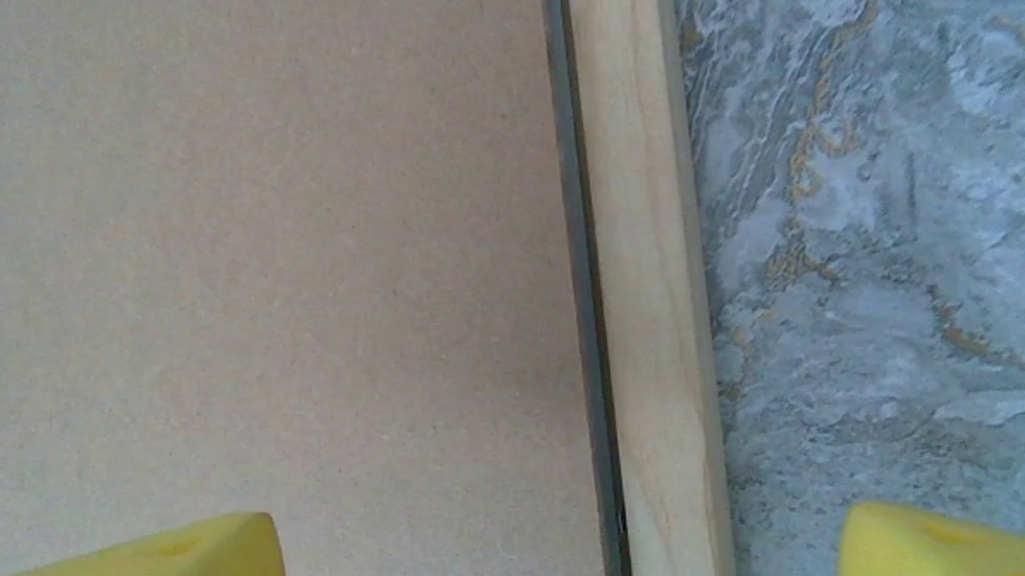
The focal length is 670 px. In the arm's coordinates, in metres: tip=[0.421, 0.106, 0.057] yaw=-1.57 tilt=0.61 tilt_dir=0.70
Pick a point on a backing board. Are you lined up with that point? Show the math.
Backing board: pixel (277, 217)
Where the gripper would land if lowered vertically: (633, 479)
Offset right in the picture ~ -0.080 m
Offset up in the picture ~ 0.053 m
Picture right, in the arm's axes = (cos(yaw), sin(yaw)) = (cos(-1.57), sin(-1.57)) = (0.001, -1.000)
Picture up, in the arm's axes = (-sin(yaw), cos(yaw)) = (1.000, 0.001)
Move = offset right * picture right + offset up * picture up = -0.080 * (0.001, -1.000) + 0.053 * (1.000, 0.001) = (0.053, 0.080) m
Target = tip + move = (0.421, 0.106) + (0.053, 0.080) = (0.474, 0.186) m
Length of the move = sqrt(0.053**2 + 0.080**2) = 0.096 m
Lined up (within 0.02 m)? 0.096 >= 0.02, so no
